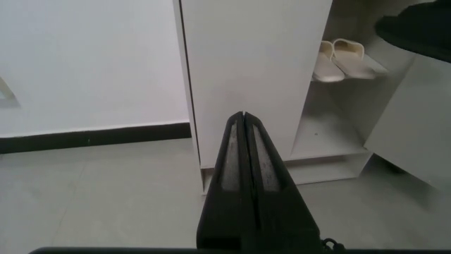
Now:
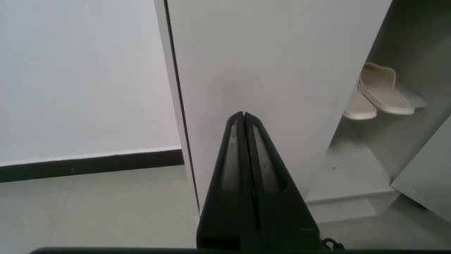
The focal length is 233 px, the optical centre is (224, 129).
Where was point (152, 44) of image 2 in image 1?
[162, 25]
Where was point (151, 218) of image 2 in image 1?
[159, 179]
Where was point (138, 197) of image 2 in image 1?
[147, 163]
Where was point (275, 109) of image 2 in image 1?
[260, 65]
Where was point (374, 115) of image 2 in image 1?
[342, 78]
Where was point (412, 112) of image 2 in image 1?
[374, 77]
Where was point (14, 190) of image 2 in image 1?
[38, 158]
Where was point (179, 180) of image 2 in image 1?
[183, 150]
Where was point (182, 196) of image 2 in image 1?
[186, 162]
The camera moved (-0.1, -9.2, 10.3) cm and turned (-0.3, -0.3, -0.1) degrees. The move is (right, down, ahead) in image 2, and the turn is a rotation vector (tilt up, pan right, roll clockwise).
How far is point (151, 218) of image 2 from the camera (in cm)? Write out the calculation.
Match in image 1: (159, 179)
Lens distortion: small
Corrected for the turn = (159, 179) rotated by (0.3, 0.3, 0.1) degrees = (160, 178)
Parallax in y = 178 − 218 = -40 px
Pixels from centre = 178 − 129 = 49 px
Depth = (focal length × move down − pixels from centre × move ahead) / parallax = (233 × (-9.2) − 49 × 10.3) / (-40) = (-2143.6 − 504.7) / (-40) = -2648.3 / (-40) = 66.2 cm
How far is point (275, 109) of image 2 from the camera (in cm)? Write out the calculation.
Match in image 1: (260, 65)
Lens distortion: small
Corrected for the turn = (260, 65) rotated by (0.3, 0.3, 0.1) degrees = (261, 64)
Parallax in y = 64 − 109 = -45 px
Pixels from centre = 64 − 129 = -65 px
Depth = (focal length × move down − pixels from centre × move ahead) / parallax = (233 × (-9.2) − (-65) × 10.3) / (-45) = (-2143.6 − (-669.5)) / (-45) = -1474.1 / (-45) = 32.8 cm
